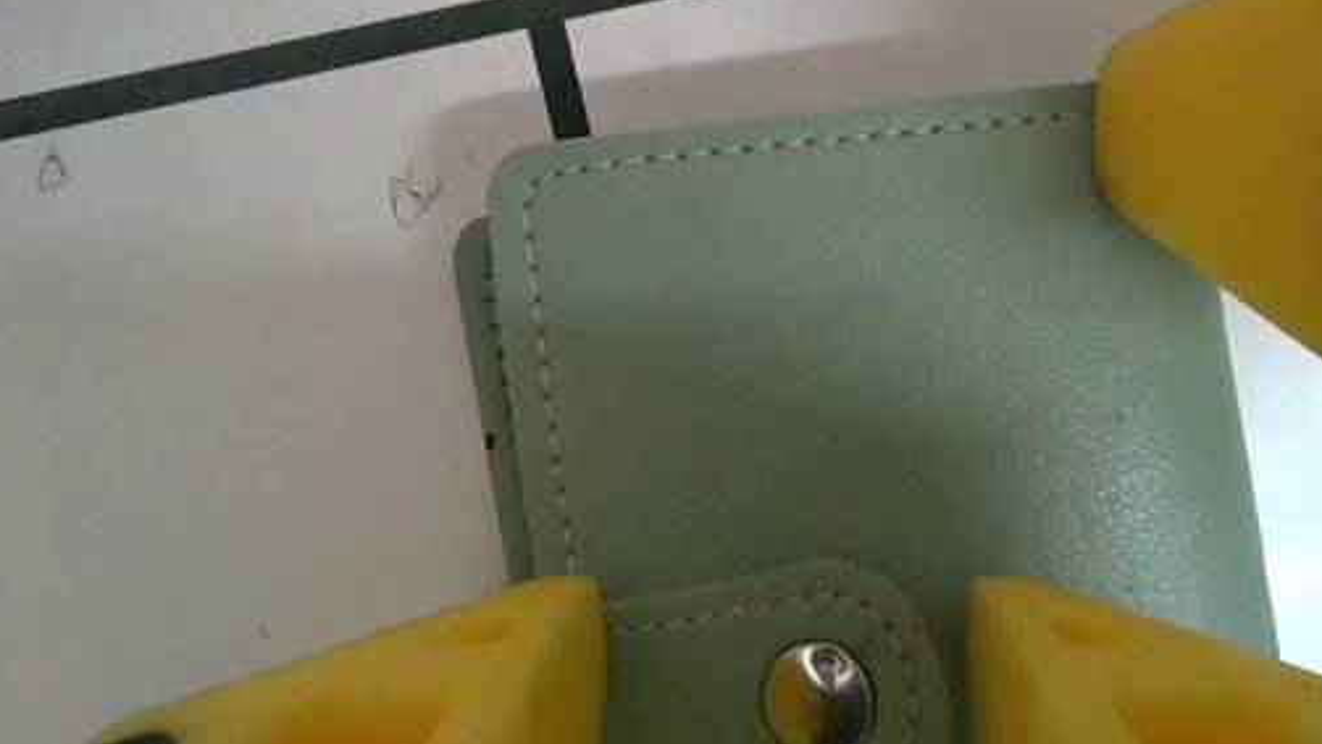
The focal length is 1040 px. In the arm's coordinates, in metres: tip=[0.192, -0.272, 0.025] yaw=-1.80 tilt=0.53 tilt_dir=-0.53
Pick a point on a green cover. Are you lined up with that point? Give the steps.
Green cover: at (876, 343)
Where the gripper would land: (785, 624)
Gap right in the image ≈ 0.008 m
Gap up in the image ≈ 0.026 m
Image right, in the arm's axes = (cos(yaw), sin(yaw)) = (cos(-1.80), sin(-1.80)) = (-0.227, -0.974)
Image up, in the arm's axes = (-sin(yaw), cos(yaw)) = (0.974, -0.227)
Move = gap right × image right + gap up × image up = 0.008 × (-0.227, -0.974) + 0.026 × (0.974, -0.227) = (0.024, -0.014) m
New position = tip + move = (0.192, -0.272) + (0.024, -0.014) = (0.216, -0.286) m
Length of the move = √(0.024² + (-0.014)²) = 0.028 m
Lined up (within 0.02 m)? 0.028 ≥ 0.02, so no
